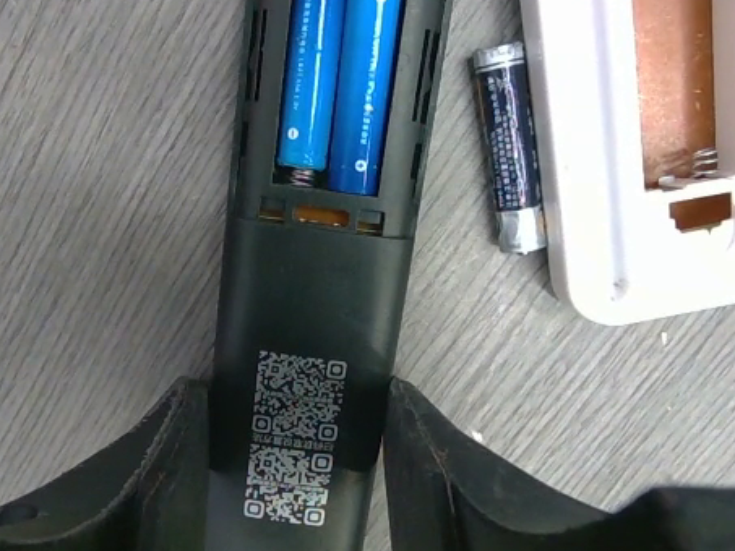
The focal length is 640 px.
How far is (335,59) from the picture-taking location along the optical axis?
124 mm

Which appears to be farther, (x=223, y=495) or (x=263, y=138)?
(x=263, y=138)

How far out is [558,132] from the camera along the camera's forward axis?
0.126 meters

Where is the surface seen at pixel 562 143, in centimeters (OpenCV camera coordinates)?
(3.7, -2.5, 12.6)

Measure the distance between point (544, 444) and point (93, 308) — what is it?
0.113 m

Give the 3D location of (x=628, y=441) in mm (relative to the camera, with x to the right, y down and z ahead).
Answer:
(64, 41, 159)

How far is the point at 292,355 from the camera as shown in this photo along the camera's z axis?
0.424 ft

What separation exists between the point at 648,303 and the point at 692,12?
0.185 feet

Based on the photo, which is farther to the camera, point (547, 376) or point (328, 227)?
point (547, 376)

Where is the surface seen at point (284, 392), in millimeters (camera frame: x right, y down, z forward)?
(-17, 24, 130)

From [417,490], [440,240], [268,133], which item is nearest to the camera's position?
[417,490]

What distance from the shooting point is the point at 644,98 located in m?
0.132

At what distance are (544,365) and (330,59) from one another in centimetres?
8.5

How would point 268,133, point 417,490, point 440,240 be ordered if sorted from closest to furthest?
1. point 417,490
2. point 268,133
3. point 440,240

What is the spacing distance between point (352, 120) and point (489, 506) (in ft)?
0.253

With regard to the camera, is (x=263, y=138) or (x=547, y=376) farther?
(x=547, y=376)

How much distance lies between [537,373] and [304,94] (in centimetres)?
8.4

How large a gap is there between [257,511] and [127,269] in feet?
0.200

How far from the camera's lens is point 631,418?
0.158 metres

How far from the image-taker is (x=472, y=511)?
72 mm

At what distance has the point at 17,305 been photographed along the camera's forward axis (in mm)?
140

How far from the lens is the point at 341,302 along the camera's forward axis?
0.128 meters

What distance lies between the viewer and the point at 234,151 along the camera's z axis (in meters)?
0.129
